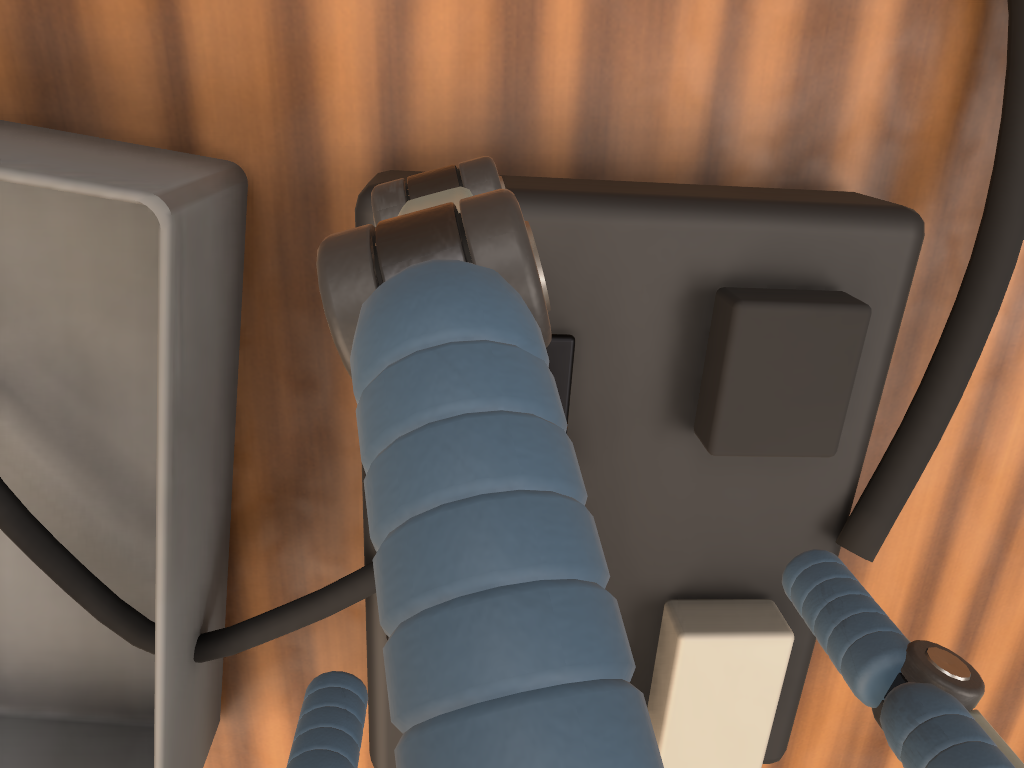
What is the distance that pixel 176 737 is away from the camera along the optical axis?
11.91 inches

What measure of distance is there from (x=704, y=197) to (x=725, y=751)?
0.239 meters

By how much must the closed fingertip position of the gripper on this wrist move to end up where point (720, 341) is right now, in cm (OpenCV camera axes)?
(6.8, -4.6, 8.7)

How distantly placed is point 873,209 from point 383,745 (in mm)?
310

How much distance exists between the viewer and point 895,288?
10.73 inches

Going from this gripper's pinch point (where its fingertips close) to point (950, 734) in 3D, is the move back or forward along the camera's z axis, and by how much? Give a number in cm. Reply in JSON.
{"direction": "back", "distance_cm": 4.3}

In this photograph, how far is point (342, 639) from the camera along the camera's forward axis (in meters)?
0.383

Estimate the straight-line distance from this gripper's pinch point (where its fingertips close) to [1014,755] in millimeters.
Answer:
101

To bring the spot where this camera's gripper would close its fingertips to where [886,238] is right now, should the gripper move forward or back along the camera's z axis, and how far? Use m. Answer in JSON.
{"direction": "forward", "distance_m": 0.092}

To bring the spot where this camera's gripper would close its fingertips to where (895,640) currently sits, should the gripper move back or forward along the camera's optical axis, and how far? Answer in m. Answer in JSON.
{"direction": "back", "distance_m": 0.021}

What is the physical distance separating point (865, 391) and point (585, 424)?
0.367ft

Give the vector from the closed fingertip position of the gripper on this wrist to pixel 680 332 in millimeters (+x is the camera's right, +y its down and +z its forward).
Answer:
(56, -51, 99)

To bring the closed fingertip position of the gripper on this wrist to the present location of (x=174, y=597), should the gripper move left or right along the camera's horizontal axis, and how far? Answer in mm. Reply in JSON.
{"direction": "left", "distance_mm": 131}

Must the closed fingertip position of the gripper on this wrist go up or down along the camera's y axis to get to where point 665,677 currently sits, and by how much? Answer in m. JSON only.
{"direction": "down", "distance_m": 0.095}

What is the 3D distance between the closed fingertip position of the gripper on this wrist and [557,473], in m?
0.127

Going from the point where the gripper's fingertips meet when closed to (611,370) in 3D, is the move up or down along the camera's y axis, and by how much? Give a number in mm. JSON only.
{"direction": "up", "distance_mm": 36}

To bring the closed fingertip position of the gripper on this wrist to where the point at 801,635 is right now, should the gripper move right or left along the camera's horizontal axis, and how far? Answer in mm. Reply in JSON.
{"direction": "right", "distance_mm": 126}

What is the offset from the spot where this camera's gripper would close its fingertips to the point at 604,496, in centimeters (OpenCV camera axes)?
(3.1, 1.4, 12.4)

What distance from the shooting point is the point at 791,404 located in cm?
26.3

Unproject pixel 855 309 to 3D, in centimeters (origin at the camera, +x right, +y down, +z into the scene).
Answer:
(11.8, -2.6, 25.1)
